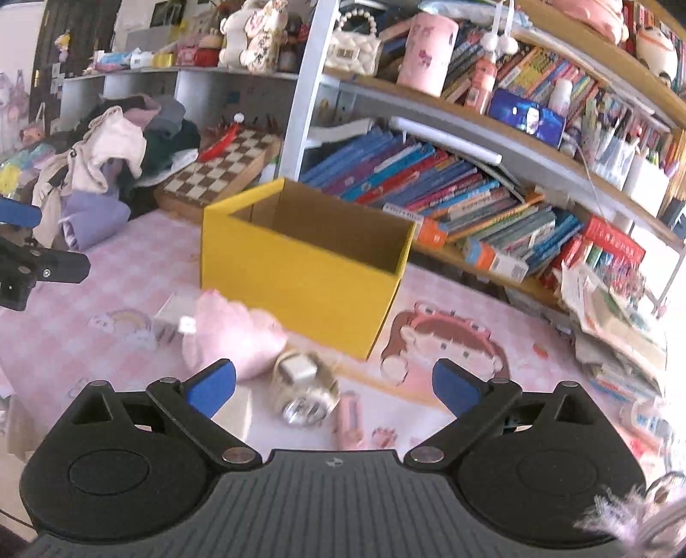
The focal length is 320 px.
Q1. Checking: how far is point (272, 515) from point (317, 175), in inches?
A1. approx. 28.4 inches

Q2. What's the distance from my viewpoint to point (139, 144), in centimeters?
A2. approx. 49.6 centimeters

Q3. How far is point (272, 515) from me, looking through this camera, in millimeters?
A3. approx. 39 millimeters

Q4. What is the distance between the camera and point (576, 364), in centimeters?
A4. approx. 46.2 centimeters

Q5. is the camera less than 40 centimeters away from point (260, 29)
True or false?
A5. false

